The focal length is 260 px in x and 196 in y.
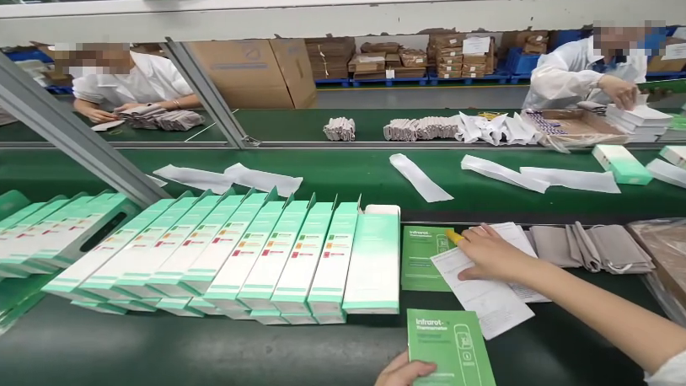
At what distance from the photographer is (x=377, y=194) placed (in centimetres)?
67.5

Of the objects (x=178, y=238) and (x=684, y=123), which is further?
(x=684, y=123)

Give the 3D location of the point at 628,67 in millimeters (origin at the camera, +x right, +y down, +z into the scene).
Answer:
(1101, -636, 729)

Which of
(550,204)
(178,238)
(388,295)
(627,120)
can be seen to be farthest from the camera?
(627,120)

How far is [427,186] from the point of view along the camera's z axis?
1.982ft

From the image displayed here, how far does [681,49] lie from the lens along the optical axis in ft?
5.381

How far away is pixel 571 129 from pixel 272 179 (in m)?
0.993

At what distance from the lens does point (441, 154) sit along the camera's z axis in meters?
0.708

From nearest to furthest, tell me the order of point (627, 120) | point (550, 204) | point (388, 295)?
point (388, 295)
point (550, 204)
point (627, 120)

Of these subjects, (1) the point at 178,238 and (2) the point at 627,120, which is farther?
(2) the point at 627,120

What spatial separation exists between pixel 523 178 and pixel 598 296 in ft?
1.279

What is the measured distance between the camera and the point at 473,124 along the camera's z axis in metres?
0.754

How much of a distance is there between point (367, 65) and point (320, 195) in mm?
2879

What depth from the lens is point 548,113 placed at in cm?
79.4

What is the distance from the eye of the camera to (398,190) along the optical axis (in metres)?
0.679

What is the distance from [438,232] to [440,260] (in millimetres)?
72

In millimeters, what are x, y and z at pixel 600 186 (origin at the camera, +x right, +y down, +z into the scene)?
(613, -11, 526)

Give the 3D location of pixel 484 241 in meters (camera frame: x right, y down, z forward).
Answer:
(0.229, 0.107, 0.415)

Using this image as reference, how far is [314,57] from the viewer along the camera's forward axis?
2.852 m

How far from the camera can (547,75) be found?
711 mm

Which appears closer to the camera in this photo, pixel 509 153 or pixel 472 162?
pixel 472 162

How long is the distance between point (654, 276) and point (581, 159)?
43.6cm

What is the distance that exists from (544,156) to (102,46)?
1.502 metres
